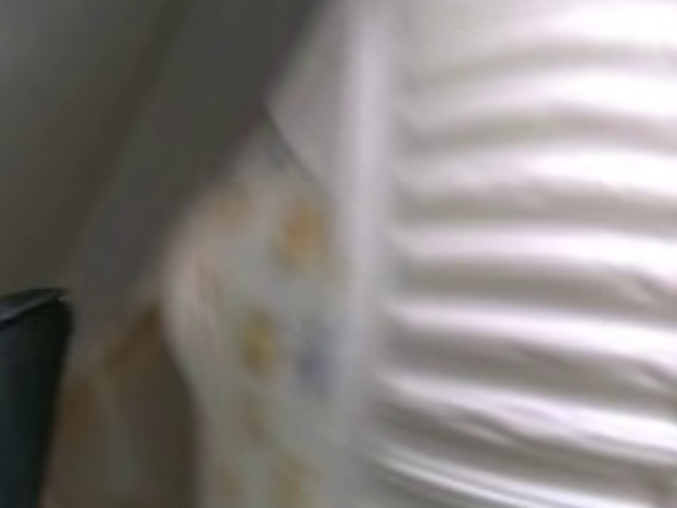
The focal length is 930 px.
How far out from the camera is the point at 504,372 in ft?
0.22

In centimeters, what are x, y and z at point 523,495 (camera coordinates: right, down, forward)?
(1.3, 1.7, 6.7)

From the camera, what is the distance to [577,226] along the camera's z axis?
0.07 meters

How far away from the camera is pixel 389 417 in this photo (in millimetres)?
72

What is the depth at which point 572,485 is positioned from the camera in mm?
67

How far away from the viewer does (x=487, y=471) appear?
0.07 meters

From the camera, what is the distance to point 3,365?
0.08m

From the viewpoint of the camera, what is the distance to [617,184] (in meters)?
0.07

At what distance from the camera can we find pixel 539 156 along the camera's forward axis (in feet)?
0.23

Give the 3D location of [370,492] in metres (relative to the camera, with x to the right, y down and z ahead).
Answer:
(0.002, 0.019, 0.073)

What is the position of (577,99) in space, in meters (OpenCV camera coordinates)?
(0.017, -0.011, 0.070)

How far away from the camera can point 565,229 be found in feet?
0.22
